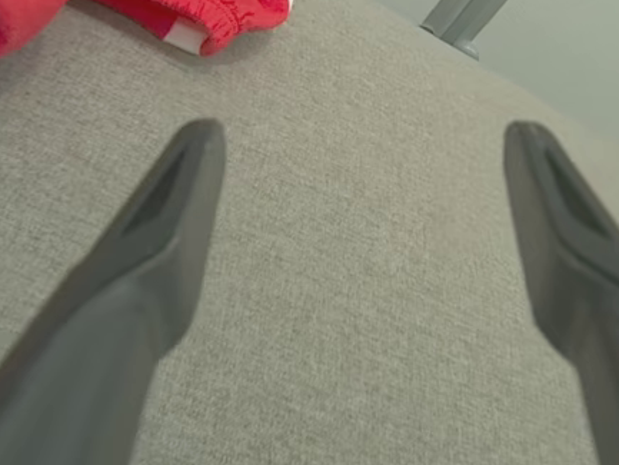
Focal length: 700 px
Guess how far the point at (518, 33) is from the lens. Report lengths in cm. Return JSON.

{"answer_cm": 69.9}

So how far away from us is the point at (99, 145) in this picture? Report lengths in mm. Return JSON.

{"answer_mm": 230}

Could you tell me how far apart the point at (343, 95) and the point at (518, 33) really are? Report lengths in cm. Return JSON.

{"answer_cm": 45.3}

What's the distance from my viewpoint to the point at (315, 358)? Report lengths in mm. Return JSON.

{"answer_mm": 229}

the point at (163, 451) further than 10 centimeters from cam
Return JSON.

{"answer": true}

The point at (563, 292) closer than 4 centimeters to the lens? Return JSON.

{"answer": false}

